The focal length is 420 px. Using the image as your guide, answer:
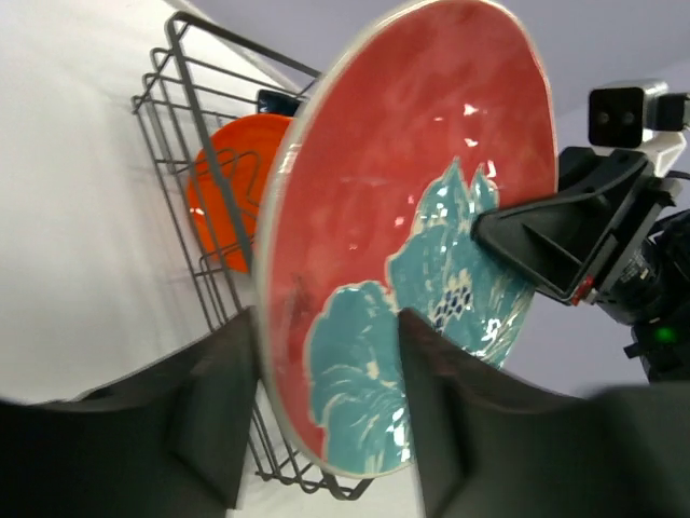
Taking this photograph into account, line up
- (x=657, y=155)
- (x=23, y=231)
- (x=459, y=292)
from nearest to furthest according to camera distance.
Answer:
(x=459, y=292) → (x=657, y=155) → (x=23, y=231)

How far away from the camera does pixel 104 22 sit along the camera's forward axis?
39.7 cm

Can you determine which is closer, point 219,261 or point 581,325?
point 219,261

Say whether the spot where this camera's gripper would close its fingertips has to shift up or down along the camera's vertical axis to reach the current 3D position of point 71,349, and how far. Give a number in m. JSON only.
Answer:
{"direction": "down", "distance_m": 0.042}

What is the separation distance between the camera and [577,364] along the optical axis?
2.647ft

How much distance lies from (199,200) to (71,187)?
10.3cm

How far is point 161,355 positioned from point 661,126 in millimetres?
400

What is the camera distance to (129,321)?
329 millimetres

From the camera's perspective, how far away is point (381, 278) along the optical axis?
0.181 meters

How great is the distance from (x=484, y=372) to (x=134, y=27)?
498 millimetres

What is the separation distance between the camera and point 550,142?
0.240 meters

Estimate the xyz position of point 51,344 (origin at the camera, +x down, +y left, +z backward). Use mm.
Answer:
(53, 198, -278)

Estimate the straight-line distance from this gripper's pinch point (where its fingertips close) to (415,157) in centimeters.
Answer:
7.9

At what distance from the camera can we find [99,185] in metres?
0.342

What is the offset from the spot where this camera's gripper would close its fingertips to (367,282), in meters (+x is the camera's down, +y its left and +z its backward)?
(-0.009, -0.014, -0.024)

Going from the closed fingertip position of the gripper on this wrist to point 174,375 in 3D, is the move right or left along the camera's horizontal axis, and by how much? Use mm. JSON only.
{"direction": "left", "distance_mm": 29}

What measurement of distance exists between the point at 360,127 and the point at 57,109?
30.9 cm

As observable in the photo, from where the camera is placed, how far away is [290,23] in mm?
581

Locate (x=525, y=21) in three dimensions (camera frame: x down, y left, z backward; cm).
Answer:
(-37.3, -27.1, -63.7)

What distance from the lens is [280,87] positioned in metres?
0.638

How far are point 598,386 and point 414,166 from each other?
79.1cm

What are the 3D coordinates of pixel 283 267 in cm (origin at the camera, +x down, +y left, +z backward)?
(0.1, 2.0, -13.1)

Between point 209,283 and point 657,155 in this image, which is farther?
point 209,283

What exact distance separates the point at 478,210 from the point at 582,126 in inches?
31.62

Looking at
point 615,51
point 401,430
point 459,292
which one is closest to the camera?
point 401,430

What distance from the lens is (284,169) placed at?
118mm
